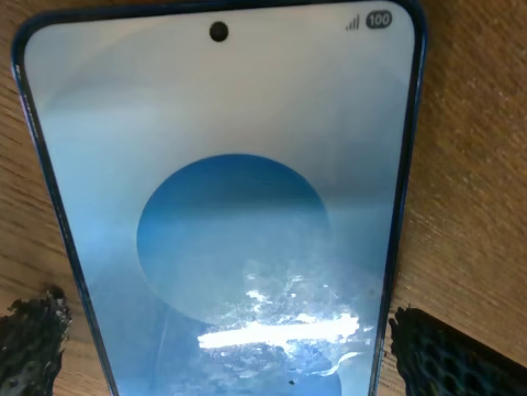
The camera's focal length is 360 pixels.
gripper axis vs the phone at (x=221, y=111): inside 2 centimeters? No
